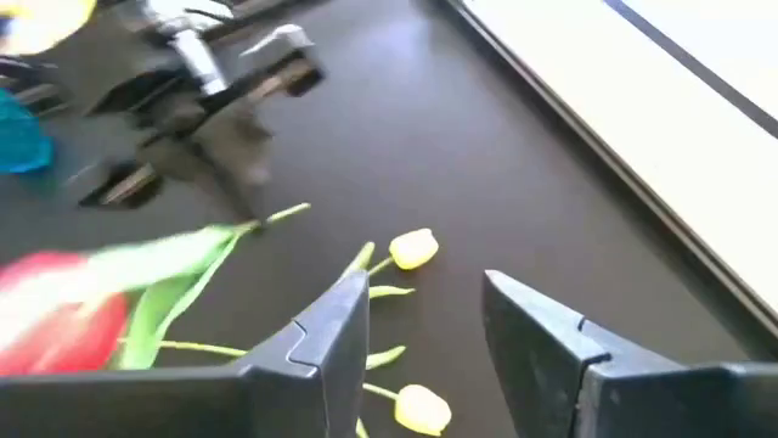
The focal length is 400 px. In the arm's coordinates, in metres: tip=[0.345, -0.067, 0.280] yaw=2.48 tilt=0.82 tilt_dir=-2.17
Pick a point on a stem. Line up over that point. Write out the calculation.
Stem: pixel (384, 393)
Where the gripper would land: (428, 377)
Offset right in the image ≈ -0.041 m
Offset up in the image ≈ -0.014 m
Image right, in the arm's axes = (cos(yaw), sin(yaw)) = (cos(2.48), sin(2.48)) = (-0.789, 0.614)
Image up, in the arm's axes = (-sin(yaw), cos(yaw)) = (-0.614, -0.789)
Move = offset right × image right + offset up × image up = -0.041 × (-0.789, 0.614) + (-0.014) × (-0.614, -0.789) = (0.041, -0.014) m
Goal = tip + move = (0.345, -0.067) + (0.041, -0.014) = (0.386, -0.081) m
Length of the move = √(0.041² + (-0.014)²) = 0.043 m
Lined up to begin with (within 0.02 m)? 0.043 ≥ 0.02, so no
